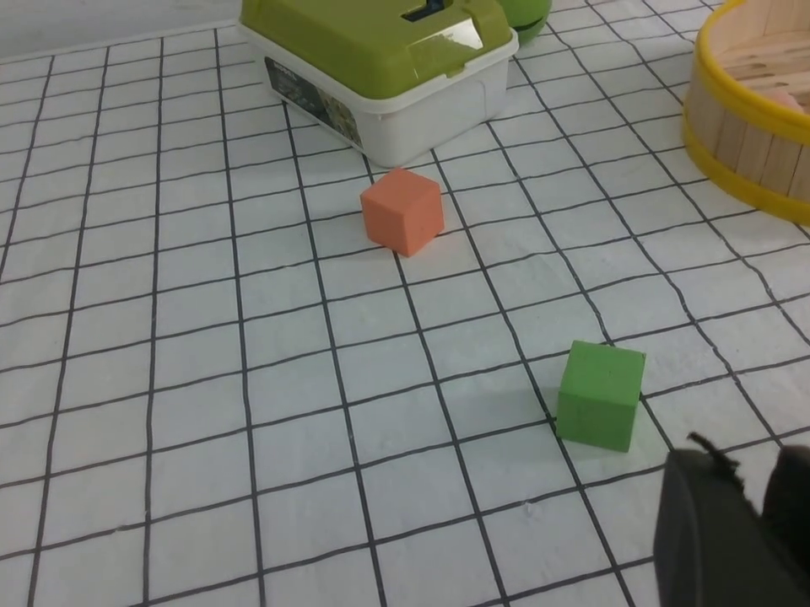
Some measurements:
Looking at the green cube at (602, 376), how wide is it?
roughly 3.4 centimeters

